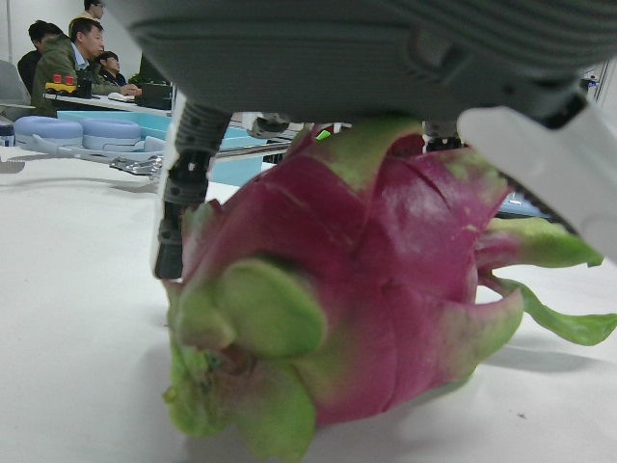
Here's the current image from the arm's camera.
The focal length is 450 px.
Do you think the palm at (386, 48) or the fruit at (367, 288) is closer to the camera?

The palm, I think.

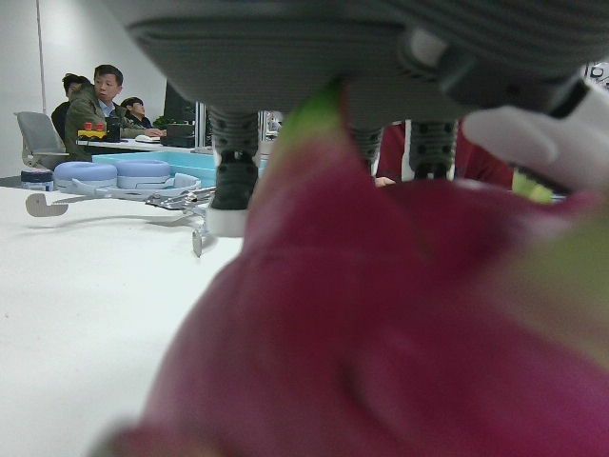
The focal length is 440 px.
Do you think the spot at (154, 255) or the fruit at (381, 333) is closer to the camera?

The fruit at (381, 333), I think.

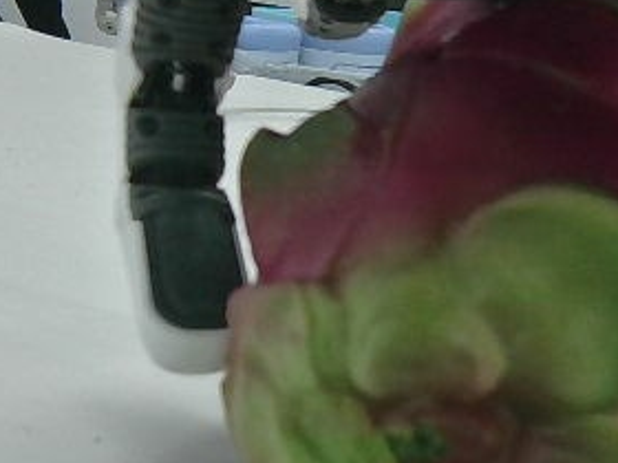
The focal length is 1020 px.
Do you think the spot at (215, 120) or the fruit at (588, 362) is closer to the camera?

The fruit at (588, 362), I think.

